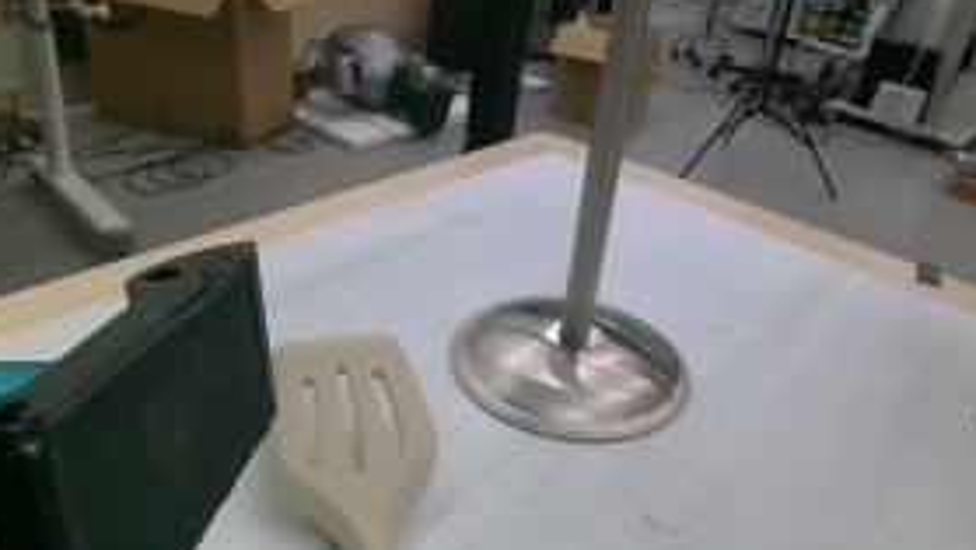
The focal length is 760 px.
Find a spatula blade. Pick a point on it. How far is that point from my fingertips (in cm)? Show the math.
Where the fingertips would meet: pixel (617, 284), depth ~ 11.4 cm
Spatula blade: pixel (344, 429), depth ~ 37.8 cm
Forward = object depth - fingertip depth = 37.8 - 11.4 = 26.4 cm
Right of the fingertips ~ -11.3 cm
Down from the fingertips ~ 8.9 cm
Total distance = sqrt(forward**2 + right**2 + down**2) = sqrt(26.4**2 + (-11.3)**2 + 8.9**2) = 30.1 cm
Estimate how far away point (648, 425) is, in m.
0.426
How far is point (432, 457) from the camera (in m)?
0.361
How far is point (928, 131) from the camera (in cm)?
346.2
